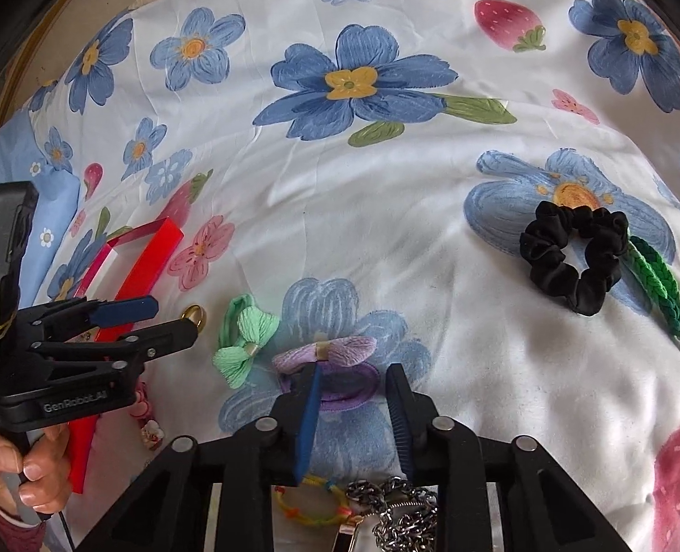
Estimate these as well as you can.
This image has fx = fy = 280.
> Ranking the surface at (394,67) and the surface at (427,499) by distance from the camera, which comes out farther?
The surface at (394,67)
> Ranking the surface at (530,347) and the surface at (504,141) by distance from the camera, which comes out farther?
The surface at (504,141)
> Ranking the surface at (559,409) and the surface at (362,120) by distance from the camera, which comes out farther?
The surface at (362,120)
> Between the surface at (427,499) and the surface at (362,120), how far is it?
32.7 cm
